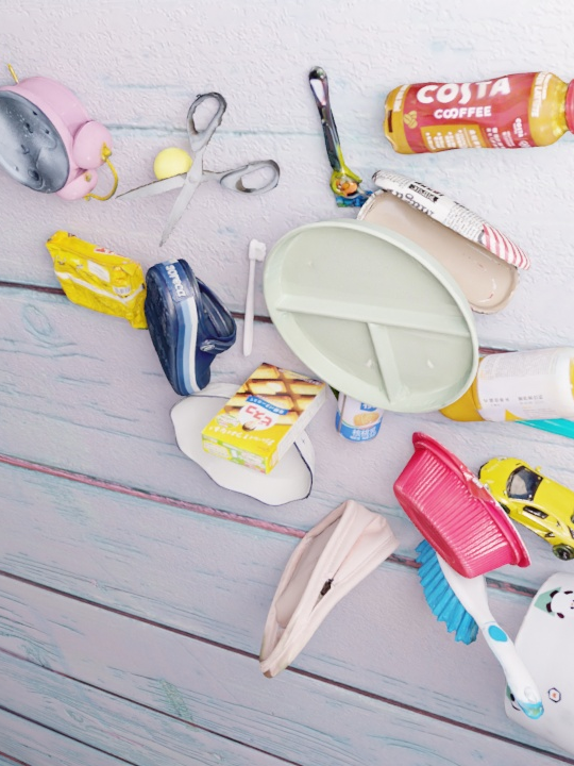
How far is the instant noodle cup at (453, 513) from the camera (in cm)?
107.5
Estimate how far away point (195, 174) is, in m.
0.958
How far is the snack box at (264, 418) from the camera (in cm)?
112.1
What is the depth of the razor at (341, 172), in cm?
89.2
